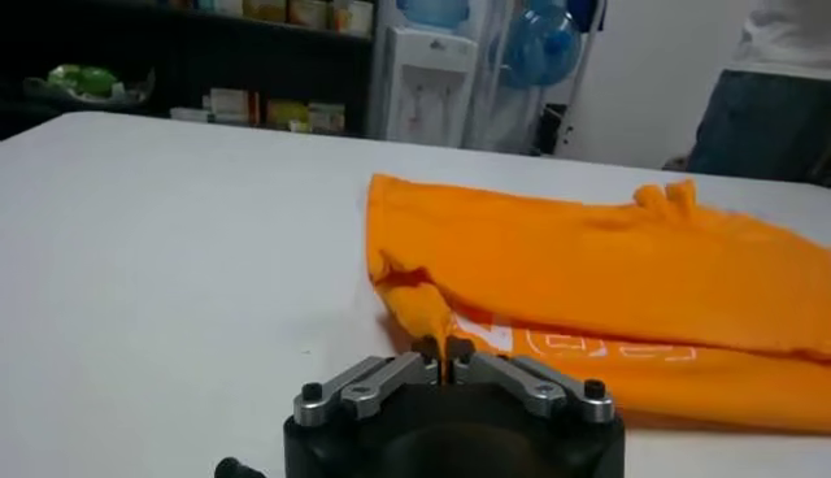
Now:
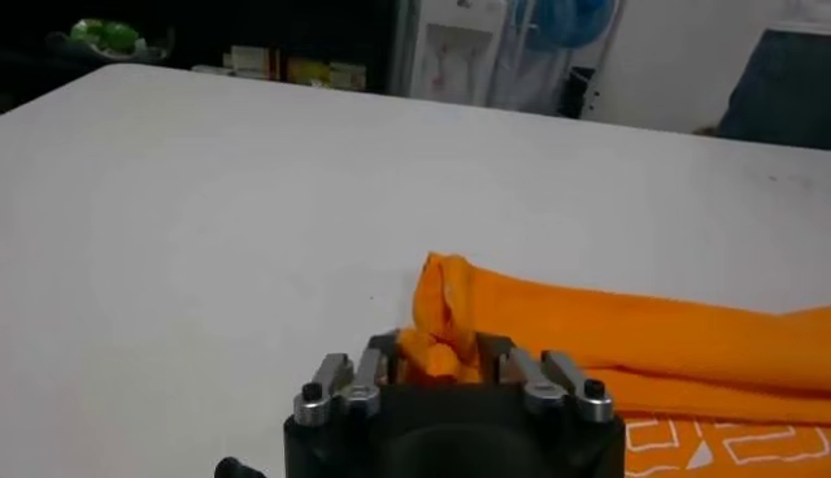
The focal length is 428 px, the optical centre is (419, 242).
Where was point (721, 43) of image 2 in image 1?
[685, 79]
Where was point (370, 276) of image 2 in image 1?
[310, 332]
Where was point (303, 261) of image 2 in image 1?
[240, 319]
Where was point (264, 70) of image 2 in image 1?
[243, 112]
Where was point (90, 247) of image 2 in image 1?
[8, 312]
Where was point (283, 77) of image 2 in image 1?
[262, 118]
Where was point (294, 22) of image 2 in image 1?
[273, 65]
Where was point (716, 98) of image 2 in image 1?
[684, 130]
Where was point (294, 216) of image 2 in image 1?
[237, 269]
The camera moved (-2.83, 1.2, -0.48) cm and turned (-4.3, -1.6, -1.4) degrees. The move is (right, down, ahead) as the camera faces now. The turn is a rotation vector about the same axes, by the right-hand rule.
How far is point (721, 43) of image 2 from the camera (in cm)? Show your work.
Same point in image 1: (685, 79)
Lens distortion: small
Without the rotation = (685, 79) rotated by (4.3, 1.6, 1.4) degrees = (715, 45)
Disparity in x = 715 − 721 = -6 px, too small to triangulate
Estimated depth ≈ 195.3 cm
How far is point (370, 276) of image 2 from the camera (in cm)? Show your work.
Same point in image 1: (310, 332)
Lens distortion: small
Without the rotation = (310, 332) rotated by (4.3, 1.6, 1.4) degrees = (322, 296)
Disparity in x = 322 − 370 = -48 px
Pixels from centre = 322 − 419 = -97 px
Depth = (focal length × move right − pixels from centre × move ahead) ÷ disparity = (428 × (-2.83) − (-97) × (-0.48)) ÷ (-48) = (-1211.24 − 46.56) ÷ (-48) = -1257.8 ÷ (-48) = 26.2 cm
